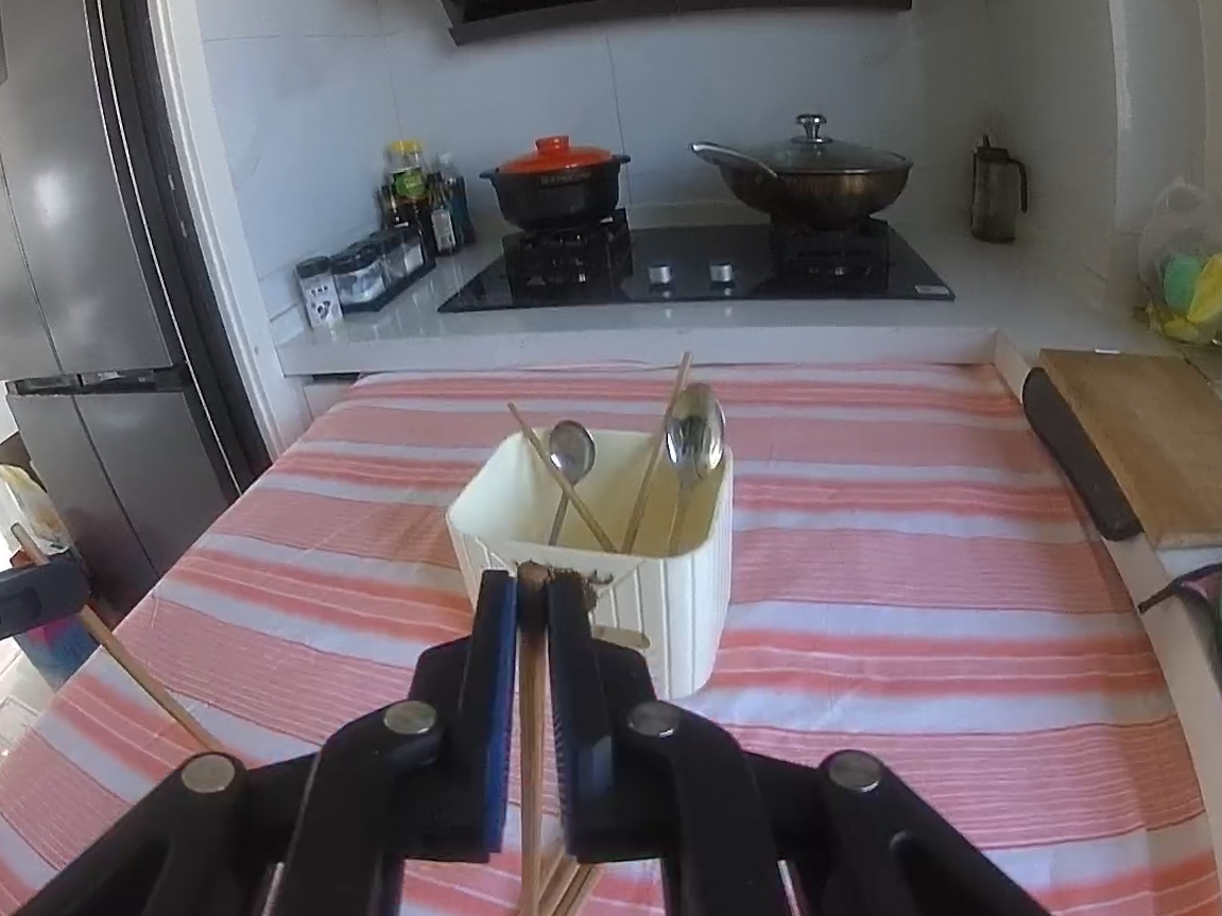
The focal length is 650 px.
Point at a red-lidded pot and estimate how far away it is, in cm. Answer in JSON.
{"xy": [555, 179], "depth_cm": 96.7}
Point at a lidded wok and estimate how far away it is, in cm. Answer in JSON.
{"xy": [805, 174], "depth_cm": 79.1}
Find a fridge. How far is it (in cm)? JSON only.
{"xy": [40, 159], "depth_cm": 87.7}
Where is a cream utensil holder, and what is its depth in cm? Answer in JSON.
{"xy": [682, 605], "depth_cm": 34.2}
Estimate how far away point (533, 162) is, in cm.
98.8
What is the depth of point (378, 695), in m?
0.423
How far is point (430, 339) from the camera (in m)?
0.886
